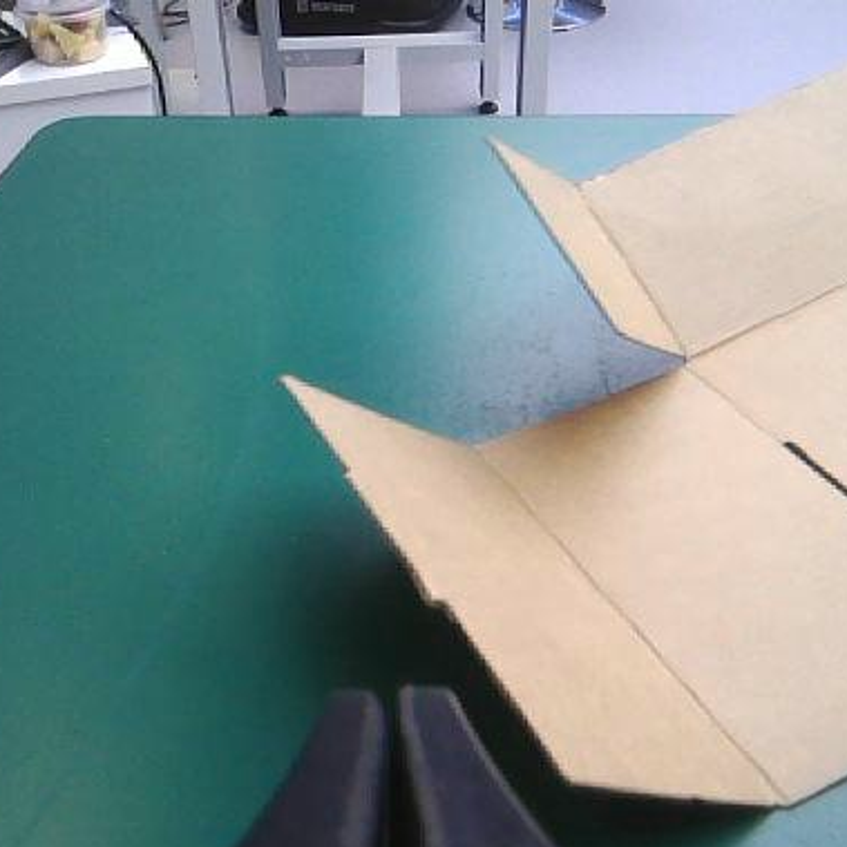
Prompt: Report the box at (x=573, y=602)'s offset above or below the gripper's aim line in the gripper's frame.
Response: Down: 9.6 centimetres

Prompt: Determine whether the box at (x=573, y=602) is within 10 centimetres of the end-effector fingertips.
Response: No

